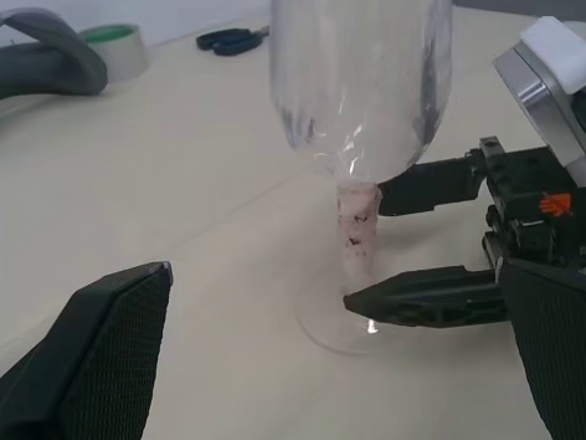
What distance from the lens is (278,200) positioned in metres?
0.347

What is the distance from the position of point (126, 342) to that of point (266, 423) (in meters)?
0.155

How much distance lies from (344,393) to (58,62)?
0.457 metres

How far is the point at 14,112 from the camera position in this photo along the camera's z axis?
503 mm

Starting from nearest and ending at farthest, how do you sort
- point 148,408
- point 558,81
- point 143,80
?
1. point 148,408
2. point 558,81
3. point 143,80

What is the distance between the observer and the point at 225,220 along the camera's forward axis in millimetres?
333

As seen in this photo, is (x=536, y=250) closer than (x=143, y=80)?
Yes

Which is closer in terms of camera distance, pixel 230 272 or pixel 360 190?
pixel 360 190

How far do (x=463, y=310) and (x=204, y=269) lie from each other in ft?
0.521

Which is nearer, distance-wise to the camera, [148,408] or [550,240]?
[148,408]

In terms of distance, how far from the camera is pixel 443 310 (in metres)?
0.200

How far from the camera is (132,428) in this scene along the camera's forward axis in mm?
75

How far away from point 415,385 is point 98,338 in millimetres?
181

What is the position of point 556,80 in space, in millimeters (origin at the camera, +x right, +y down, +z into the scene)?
(89, -47, 163)

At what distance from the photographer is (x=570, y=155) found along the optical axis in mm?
176

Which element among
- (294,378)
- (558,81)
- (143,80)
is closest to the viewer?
(558,81)

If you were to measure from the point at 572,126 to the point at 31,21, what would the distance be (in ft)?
1.581

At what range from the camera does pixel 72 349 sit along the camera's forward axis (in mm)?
64

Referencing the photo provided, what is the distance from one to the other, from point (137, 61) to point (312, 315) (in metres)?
0.436

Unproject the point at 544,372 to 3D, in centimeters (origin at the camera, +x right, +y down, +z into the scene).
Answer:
(4.4, 2.7, 8.3)

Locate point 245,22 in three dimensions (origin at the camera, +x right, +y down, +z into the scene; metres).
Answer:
(-0.071, -0.292, 0.728)

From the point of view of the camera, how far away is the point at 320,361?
0.771 feet

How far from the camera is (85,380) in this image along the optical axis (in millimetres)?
62
